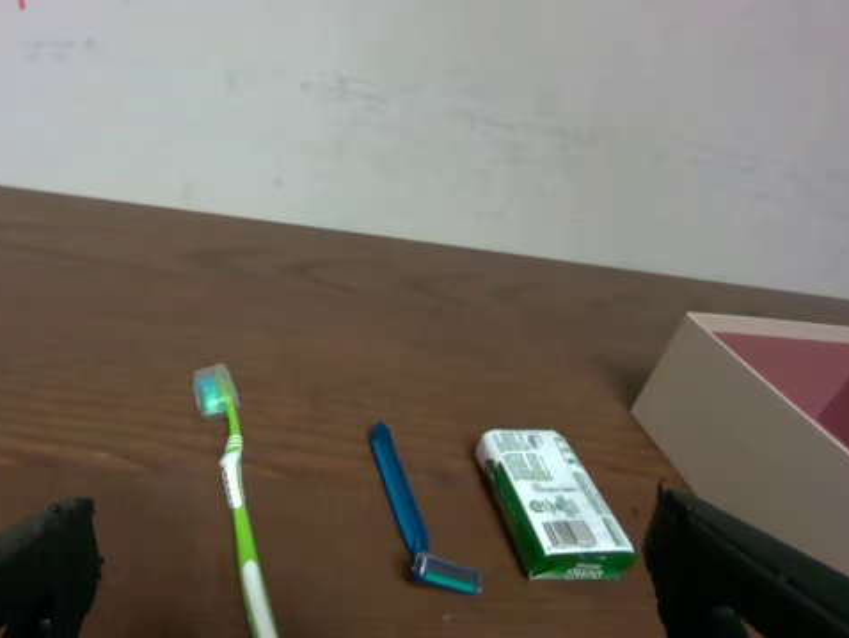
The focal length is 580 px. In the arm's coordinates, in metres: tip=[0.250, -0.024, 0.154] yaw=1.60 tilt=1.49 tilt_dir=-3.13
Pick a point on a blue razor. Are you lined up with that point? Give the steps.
Blue razor: at (404, 505)
Spot straight below the gripper: below the picture
Gap right in the picture ≈ 0.059 m
Gap up in the picture ≈ 0.149 m
Picture right, in the arm's axes = (cos(yaw), sin(yaw)) = (cos(1.60), sin(1.60)) = (-0.029, 1.000)
Picture up, in the arm's axes = (-sin(yaw), cos(yaw)) = (-1.000, -0.029)
Move = gap right × picture right + gap up × picture up = 0.059 × (-0.029, 1.000) + 0.149 × (-1.000, -0.029) = (-0.151, 0.055) m
New position = tip + move = (0.250, -0.024) + (-0.151, 0.055) = (0.099, 0.031) m
Length of the move = √((-0.151)² + 0.055²) = 0.161 m
Lined up (within 0.02 m)? 0.161 ≥ 0.02, so no
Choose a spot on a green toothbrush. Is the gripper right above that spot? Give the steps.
Green toothbrush: at (238, 505)
Spot straight below the gripper: below the picture
Gap right in the picture ≈ -0.026 m
Gap up in the picture ≈ 0.134 m
Picture right, in the arm's axes = (cos(yaw), sin(yaw)) = (cos(1.60), sin(1.60)) = (-0.029, 1.000)
Picture up, in the arm's axes = (-sin(yaw), cos(yaw)) = (-1.000, -0.029)
Move = gap right × picture right + gap up × picture up = -0.026 × (-0.029, 1.000) + 0.134 × (-1.000, -0.029) = (-0.133, -0.030) m
New position = tip + move = (0.250, -0.024) + (-0.133, -0.030) = (0.117, -0.054) m
Length of the move = √((-0.133)² + (-0.030)²) = 0.136 m
Lined up (within 0.02 m)? 0.136 ≥ 0.02, so no
